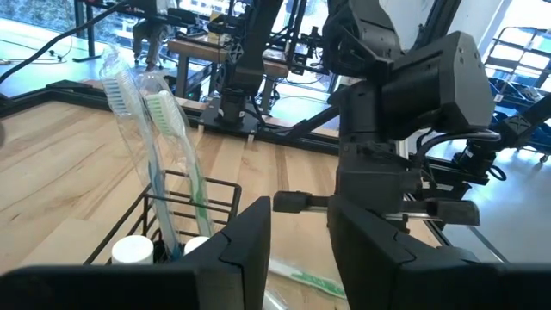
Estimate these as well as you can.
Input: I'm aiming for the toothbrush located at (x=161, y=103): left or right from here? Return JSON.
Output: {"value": "left"}
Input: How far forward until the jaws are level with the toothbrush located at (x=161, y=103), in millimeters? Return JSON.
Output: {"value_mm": 75}
